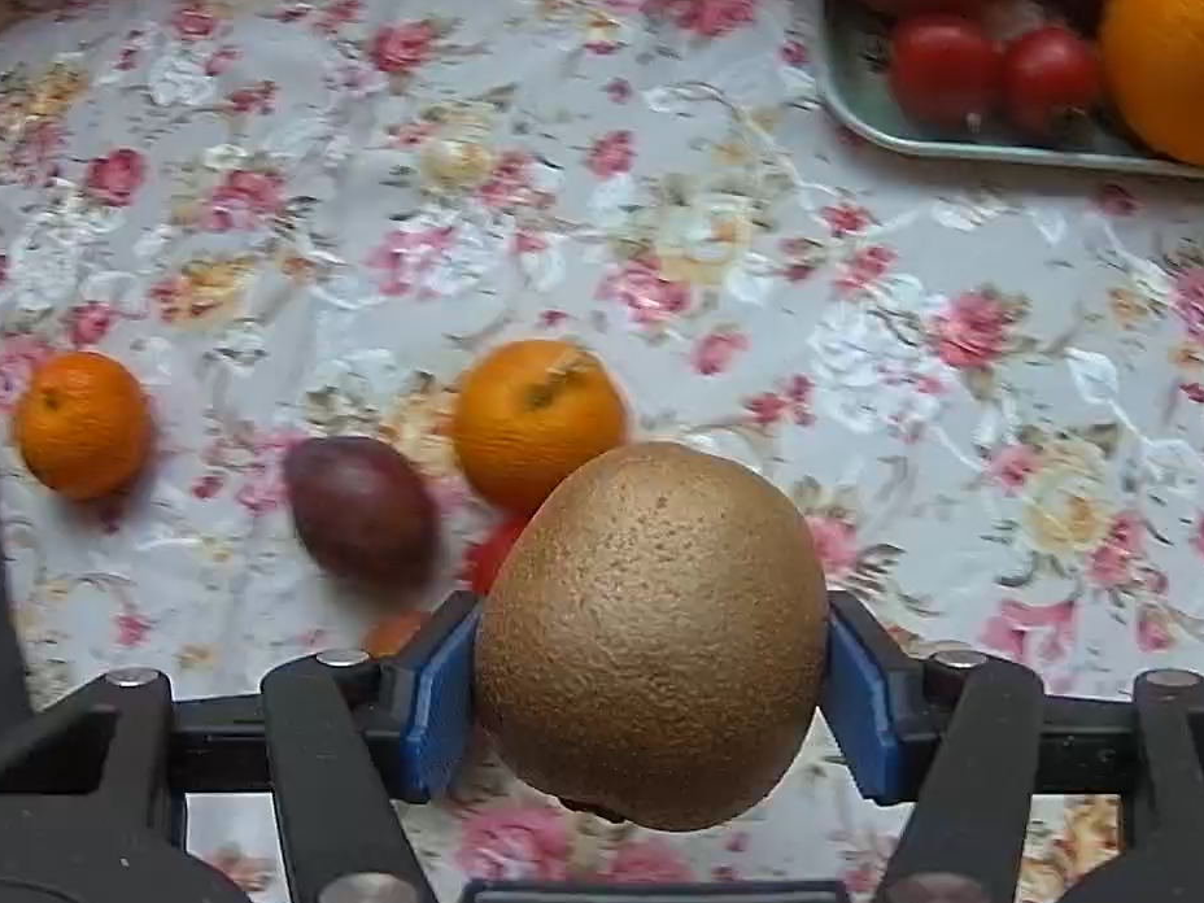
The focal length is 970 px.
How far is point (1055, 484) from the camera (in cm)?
24.1
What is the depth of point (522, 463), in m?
0.22
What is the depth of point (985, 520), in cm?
23.8
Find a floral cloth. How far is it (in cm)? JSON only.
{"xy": [520, 166], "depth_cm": 28.3}
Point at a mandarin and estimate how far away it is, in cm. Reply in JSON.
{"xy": [536, 422], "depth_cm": 21.8}
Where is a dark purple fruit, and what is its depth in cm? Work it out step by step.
Pixel: (361, 510)
Edge pixels: (358, 438), (365, 583)
Span in pixels = √((365 − 358)² + (583 − 438)²) = 145 px
Physical span ≈ 3.5 cm
Distance = focal length × physical span / span in pixels = 970 × 3.5 / 145 = 23.4 cm
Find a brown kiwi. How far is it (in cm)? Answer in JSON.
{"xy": [653, 633], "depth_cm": 11.2}
